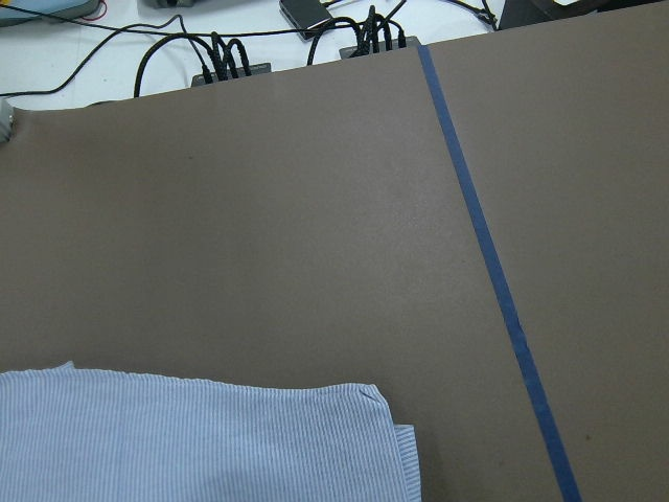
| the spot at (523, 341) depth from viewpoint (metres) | 0.318 |
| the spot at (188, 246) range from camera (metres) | 0.368 |
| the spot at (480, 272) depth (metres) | 0.341 |
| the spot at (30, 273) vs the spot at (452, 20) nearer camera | spot at (30, 273) |
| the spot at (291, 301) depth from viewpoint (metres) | 0.342 |
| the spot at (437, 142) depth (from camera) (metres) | 0.393 |
